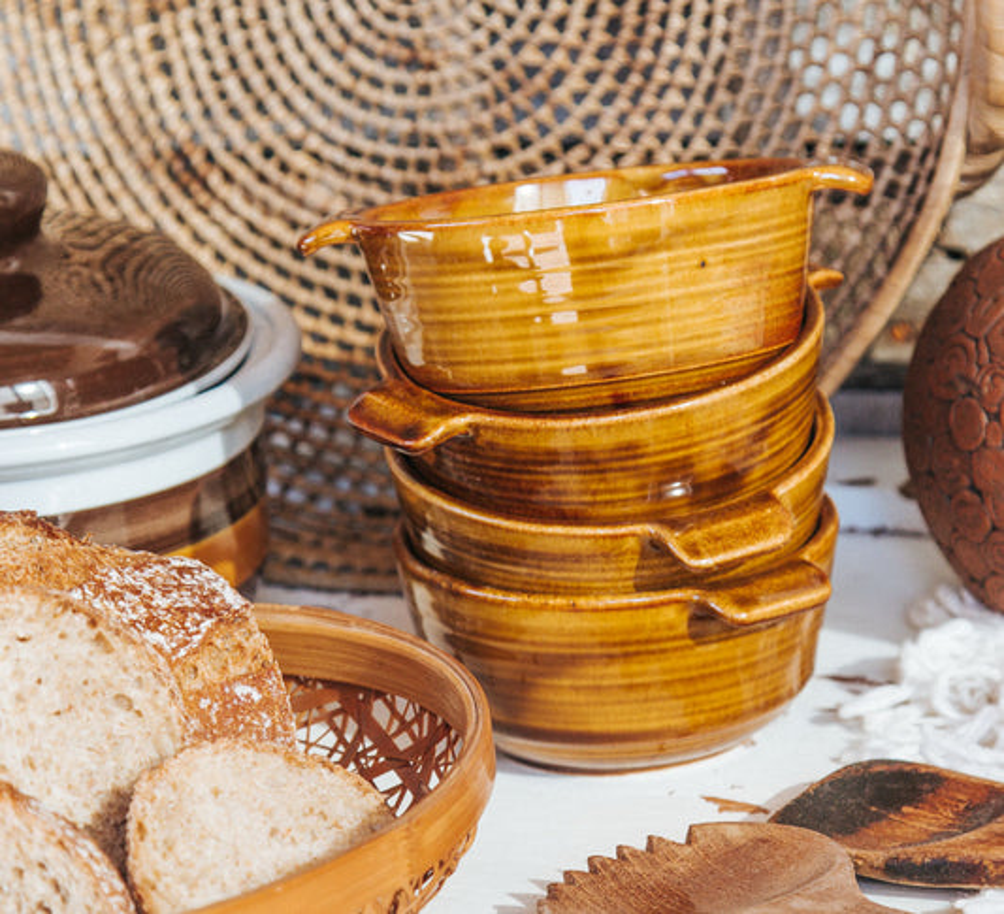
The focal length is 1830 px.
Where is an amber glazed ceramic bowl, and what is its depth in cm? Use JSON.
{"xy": [594, 277], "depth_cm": 50.9}
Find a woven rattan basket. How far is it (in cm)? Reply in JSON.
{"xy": [390, 749], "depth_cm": 53.6}
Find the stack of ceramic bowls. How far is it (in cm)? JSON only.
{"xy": [613, 447], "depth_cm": 52.4}
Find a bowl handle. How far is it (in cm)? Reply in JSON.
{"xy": [726, 532], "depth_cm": 52.3}
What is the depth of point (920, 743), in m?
0.581
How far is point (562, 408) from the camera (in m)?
0.530
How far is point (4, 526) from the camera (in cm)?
50.8
